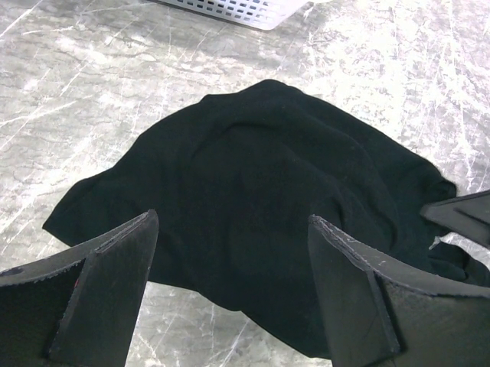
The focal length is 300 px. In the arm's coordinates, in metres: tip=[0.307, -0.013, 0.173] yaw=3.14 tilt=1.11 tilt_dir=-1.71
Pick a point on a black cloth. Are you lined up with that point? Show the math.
Black cloth: at (235, 170)
Spot straight below the gripper: (198, 234)
Offset right in the picture ~ 0.034 m
Offset up in the picture ~ 0.064 m
Picture right, in the arm's axes = (cos(yaw), sin(yaw)) = (cos(3.14), sin(3.14)) = (-1.000, 0.002)
Picture up, in the arm's axes = (-sin(yaw), cos(yaw)) = (-0.002, -1.000)
Move = offset right * picture right + offset up * picture up = 0.034 * (-1.000, 0.002) + 0.064 * (-0.002, -1.000) = (-0.034, -0.064) m
Goal = tip + move = (0.307, -0.013) + (-0.034, -0.064) = (0.273, -0.077) m
Distance to move = sqrt((-0.034)**2 + (-0.064)**2) = 0.072 m
Lined up (within 0.02 m)? 0.072 >= 0.02, so no
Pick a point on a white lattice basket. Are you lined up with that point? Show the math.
White lattice basket: at (262, 14)
Spot straight below the gripper: (198, 234)
Offset right in the picture ~ 0.056 m
Offset up in the picture ~ 0.231 m
Picture right, in the arm's axes = (cos(yaw), sin(yaw)) = (cos(3.14), sin(3.14)) = (-1.000, 0.002)
Picture up, in the arm's axes = (-sin(yaw), cos(yaw)) = (-0.002, -1.000)
Move = offset right * picture right + offset up * picture up = 0.056 * (-1.000, 0.002) + 0.231 * (-0.002, -1.000) = (-0.056, -0.231) m
Goal = tip + move = (0.307, -0.013) + (-0.056, -0.231) = (0.251, -0.244) m
Distance to move = sqrt((-0.056)**2 + (-0.231)**2) = 0.238 m
Lined up (within 0.02 m)? 0.238 >= 0.02, so no
